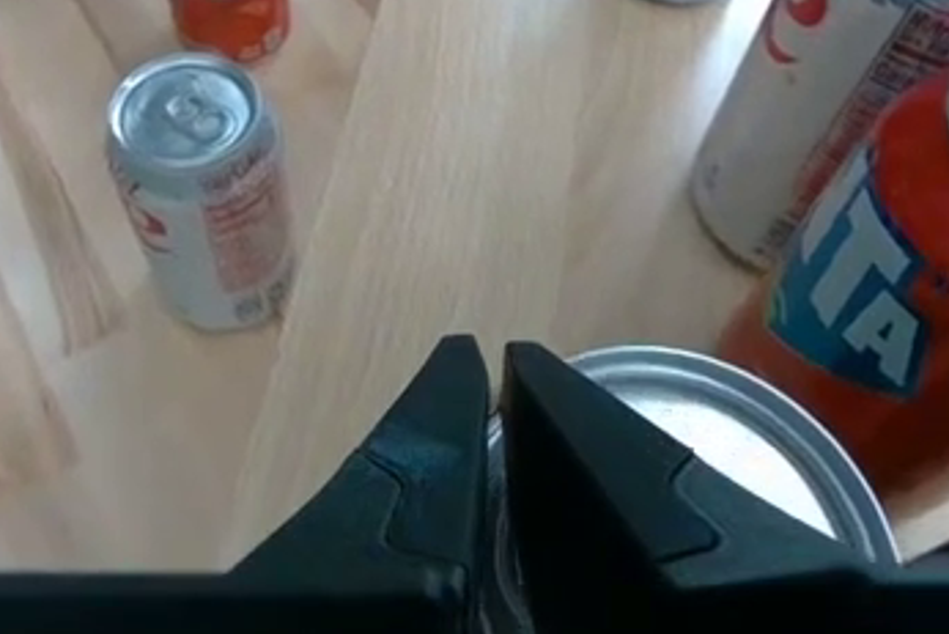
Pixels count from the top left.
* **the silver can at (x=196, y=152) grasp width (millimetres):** 58
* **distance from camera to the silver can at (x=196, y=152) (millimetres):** 315
